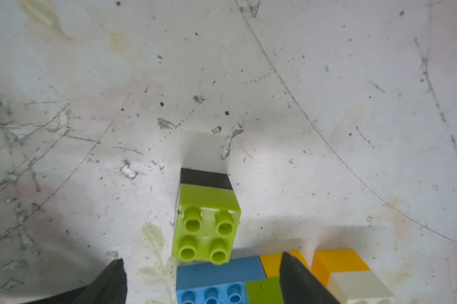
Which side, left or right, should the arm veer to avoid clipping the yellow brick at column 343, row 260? left
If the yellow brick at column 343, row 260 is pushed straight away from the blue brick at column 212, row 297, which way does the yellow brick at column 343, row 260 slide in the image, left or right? right
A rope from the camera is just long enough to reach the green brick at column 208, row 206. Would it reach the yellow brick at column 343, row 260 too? no
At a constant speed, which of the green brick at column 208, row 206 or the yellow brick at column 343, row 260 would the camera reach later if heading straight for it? the yellow brick
